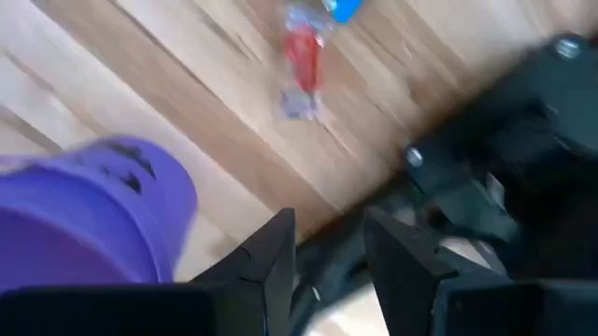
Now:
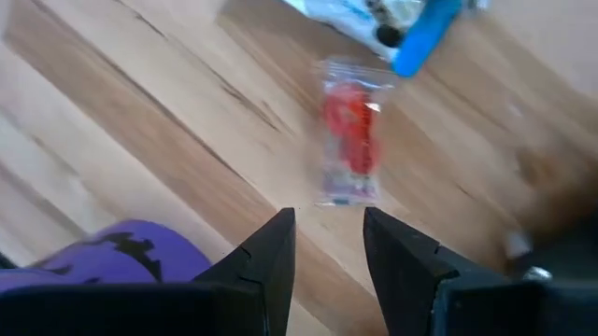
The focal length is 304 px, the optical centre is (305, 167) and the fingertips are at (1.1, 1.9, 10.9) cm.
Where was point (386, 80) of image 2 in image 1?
[328, 24]
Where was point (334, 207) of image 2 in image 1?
[288, 120]
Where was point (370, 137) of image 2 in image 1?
[316, 66]
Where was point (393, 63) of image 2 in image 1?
[333, 12]
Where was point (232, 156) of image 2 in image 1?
[208, 77]
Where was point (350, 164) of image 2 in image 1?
[302, 86]
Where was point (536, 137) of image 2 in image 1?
[419, 70]
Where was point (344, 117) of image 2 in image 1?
[299, 49]
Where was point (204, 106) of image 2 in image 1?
[187, 35]
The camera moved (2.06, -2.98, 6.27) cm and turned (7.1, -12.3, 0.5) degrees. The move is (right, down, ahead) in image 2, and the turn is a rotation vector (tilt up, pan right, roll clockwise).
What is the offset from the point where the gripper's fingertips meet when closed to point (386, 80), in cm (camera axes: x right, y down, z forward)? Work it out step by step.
In image 1: (328, 24)
Lens distortion: small
With the camera's turn undone = (328, 24) rotated by (-7.1, 12.3, -0.5) degrees = (392, 63)
Parallax in y = 63 − 80 = -17 px
Pixels from centre = 63 − 167 = -104 px
Depth = (focal length × move down − pixels from centre × move ahead) / parallax = (304 × (-2.98) − (-104) × 6.27) / (-17) = (-905.92 − (-652.08)) / (-17) = -253.84 / (-17) = 14.9 cm
Right of the camera = (x − centre x) × depth / focal length = (386 − 305) × 14.9 / 304 = 4.0 cm
Down from the camera = (y − centre y) × depth / focal length = (80 − 167) × 14.9 / 304 = -4.3 cm
From the fingertips = (right, down, depth) − fingertips = (4.0, -4.3, 14.9) − (1.1, 1.9, 10.9) = (2.9, -6.2, 4.0) cm
Between the fingers? no
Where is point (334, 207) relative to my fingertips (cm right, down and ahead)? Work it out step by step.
In image 1: (288, 120)
Lens distortion: small
With the camera's turn undone = (288, 120) rotated by (-7.1, 12.3, -0.5) degrees = (353, 158)
Parallax in y = 158 − 207 = -49 px
Pixels from centre = 158 − 167 = -9 px
Depth = (focal length × move down − pixels from centre × move ahead) / parallax = (304 × (-2.98) − (-9) × 6.27) / (-49) = (-905.92 − (-56.43)) / (-49) = -849.49 / (-49) = 17.3 cm
Right of the camera = (x − centre x) × depth / focal length = (334 − 305) × 17.3 / 304 = 1.7 cm
Down from the camera = (y − centre y) × depth / focal length = (207 − 167) × 17.3 / 304 = 2.3 cm
From the fingertips = (right, down, depth) − fingertips = (1.7, 2.3, 17.3) − (1.1, 1.9, 10.9) = (0.6, 0.4, 6.4) cm
Between the fingers? no
